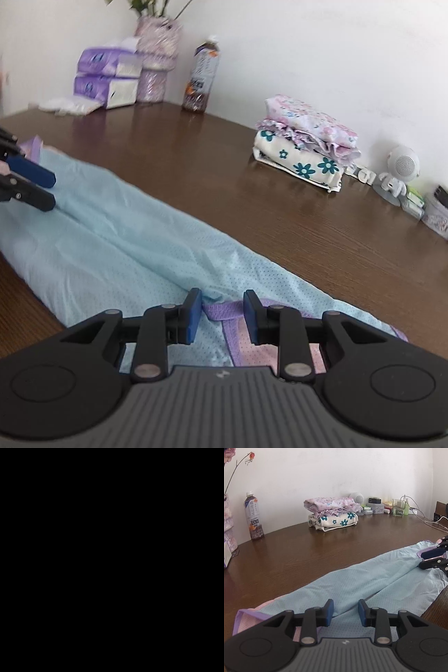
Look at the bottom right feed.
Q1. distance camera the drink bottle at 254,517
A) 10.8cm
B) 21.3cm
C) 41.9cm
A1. C)

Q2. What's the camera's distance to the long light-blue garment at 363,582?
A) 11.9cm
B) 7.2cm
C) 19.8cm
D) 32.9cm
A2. C)

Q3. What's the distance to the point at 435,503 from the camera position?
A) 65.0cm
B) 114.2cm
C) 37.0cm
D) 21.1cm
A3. B)

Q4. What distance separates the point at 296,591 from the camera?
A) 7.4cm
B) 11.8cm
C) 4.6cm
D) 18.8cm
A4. D)

